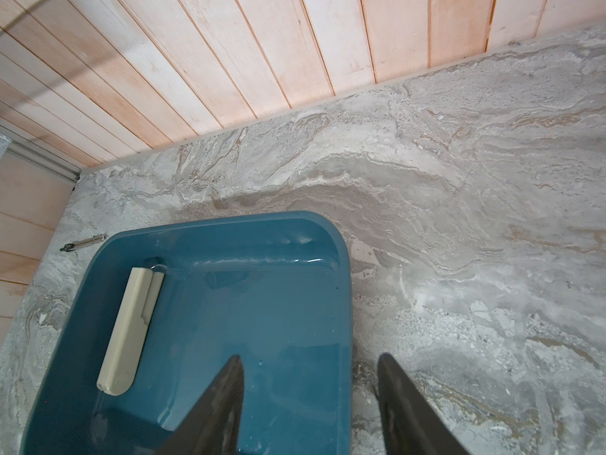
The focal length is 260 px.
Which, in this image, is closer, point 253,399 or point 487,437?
point 487,437

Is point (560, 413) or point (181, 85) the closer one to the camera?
point (560, 413)

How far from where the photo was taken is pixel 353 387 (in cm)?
22.9

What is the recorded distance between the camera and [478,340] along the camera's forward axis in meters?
0.203

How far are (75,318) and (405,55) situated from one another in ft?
1.691

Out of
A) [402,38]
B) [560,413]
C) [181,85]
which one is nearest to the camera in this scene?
[560,413]

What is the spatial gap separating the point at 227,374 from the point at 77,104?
619 millimetres

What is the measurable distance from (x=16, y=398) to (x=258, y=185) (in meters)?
0.505

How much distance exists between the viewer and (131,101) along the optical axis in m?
0.462

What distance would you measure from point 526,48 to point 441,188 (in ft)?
0.601

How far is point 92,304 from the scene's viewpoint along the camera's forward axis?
13.01 inches

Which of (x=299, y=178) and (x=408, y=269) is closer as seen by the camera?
(x=408, y=269)

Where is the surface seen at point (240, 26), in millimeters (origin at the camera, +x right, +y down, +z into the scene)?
(-79, -241, 330)

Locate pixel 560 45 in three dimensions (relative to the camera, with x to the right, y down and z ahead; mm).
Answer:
(273, -180, 259)

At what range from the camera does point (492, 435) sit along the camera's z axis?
18.2 cm

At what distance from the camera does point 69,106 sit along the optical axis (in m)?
0.493

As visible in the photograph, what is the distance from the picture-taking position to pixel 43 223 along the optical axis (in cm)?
59.5

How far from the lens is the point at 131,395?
1.050ft

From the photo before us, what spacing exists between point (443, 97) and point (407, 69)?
7.8cm

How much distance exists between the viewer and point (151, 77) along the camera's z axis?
16.37 inches

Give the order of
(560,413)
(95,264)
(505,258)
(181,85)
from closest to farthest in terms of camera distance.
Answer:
(560,413) < (505,258) < (95,264) < (181,85)

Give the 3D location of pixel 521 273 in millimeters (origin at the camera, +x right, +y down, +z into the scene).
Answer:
(181, 35, 206)

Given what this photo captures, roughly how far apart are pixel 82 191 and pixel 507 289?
2.637 feet
